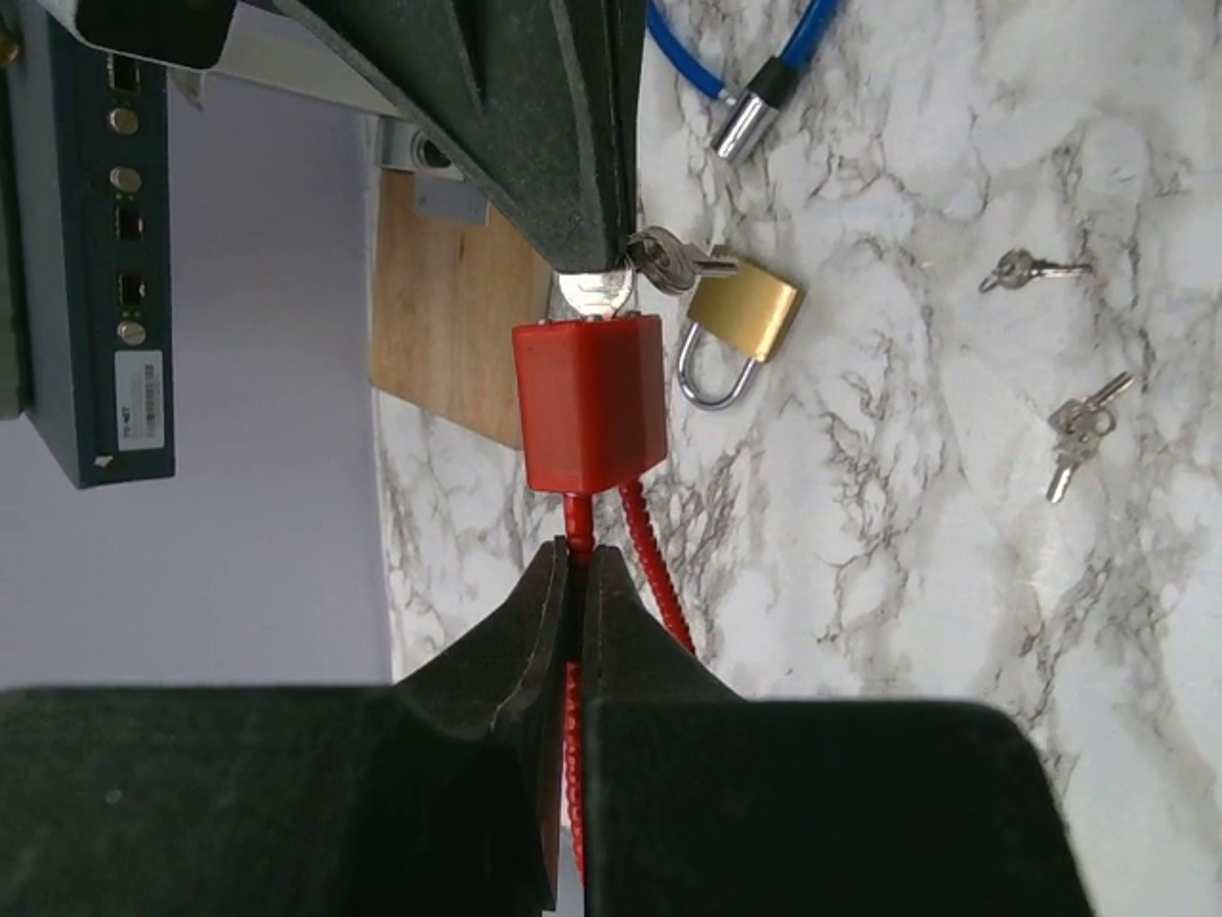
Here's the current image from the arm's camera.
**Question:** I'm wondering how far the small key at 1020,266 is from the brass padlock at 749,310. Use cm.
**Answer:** 15.0 cm.

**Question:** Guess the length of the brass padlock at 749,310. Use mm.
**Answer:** 102 mm.

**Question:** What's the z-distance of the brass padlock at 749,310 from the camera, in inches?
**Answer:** 18.2 in.

